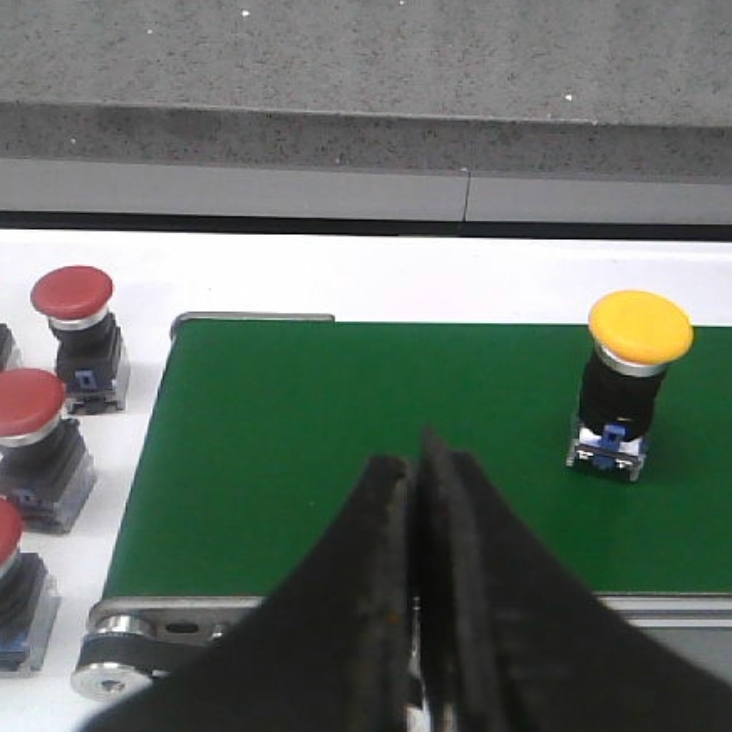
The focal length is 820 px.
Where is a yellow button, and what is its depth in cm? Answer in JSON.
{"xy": [637, 325], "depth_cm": 30.2}
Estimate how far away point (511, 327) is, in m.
0.413
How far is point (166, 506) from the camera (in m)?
0.325
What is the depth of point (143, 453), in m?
0.348
